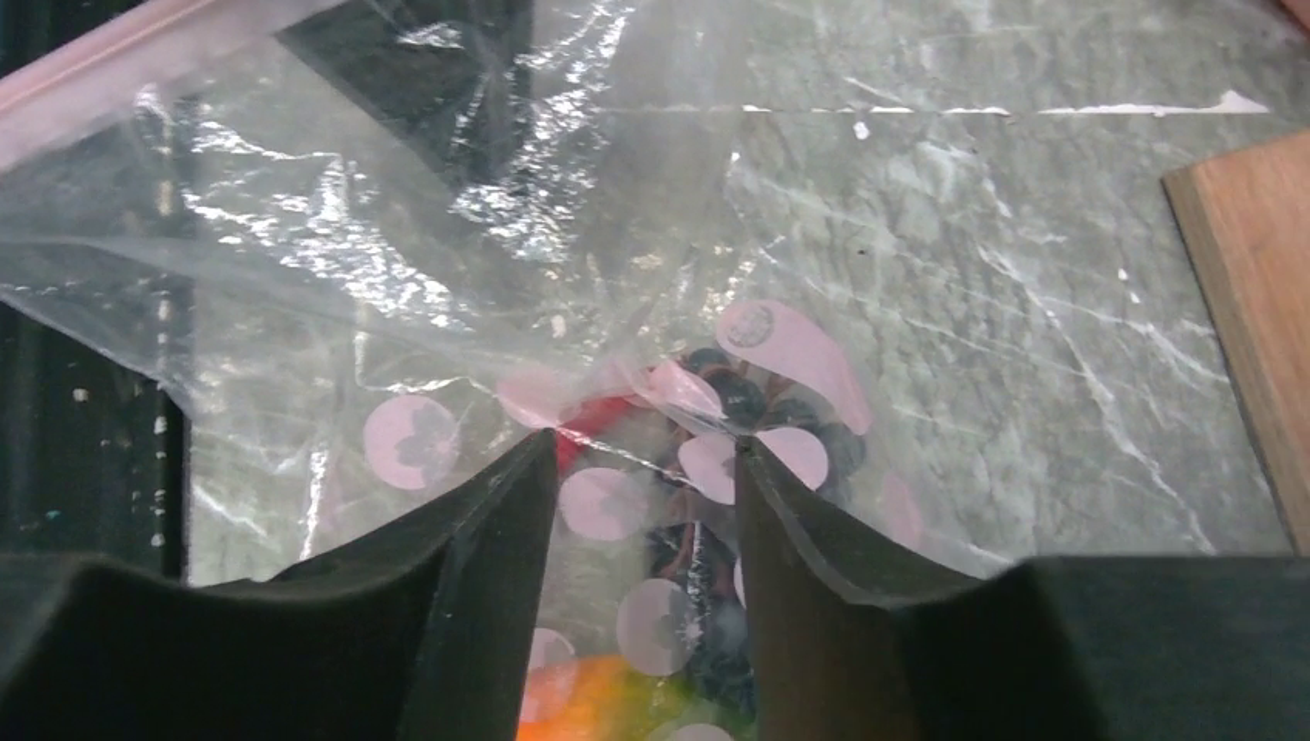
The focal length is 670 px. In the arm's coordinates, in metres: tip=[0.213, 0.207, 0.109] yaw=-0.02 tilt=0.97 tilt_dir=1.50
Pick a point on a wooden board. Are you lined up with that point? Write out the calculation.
Wooden board: at (1239, 196)
Where the gripper would land if it went straight down: (635, 442)
Error right in the picture ≈ 0.237 m
Error up in the picture ≈ 0.096 m
Picture right, in the arm's axes = (cos(yaw), sin(yaw)) = (cos(-0.02), sin(-0.02)) = (1.000, -0.020)
Picture up, in the arm's axes = (-sin(yaw), cos(yaw)) = (0.020, 1.000)
Move = error right · picture right + error up · picture up = 0.237 · (1.000, -0.020) + 0.096 · (0.020, 1.000) = (0.239, 0.091) m
Target = tip + move = (0.213, 0.207) + (0.239, 0.091) = (0.452, 0.298) m
Length of the move = √(0.239² + 0.091²) = 0.256 m
Lined up (within 0.02 m)? 0.256 ≥ 0.02, so no
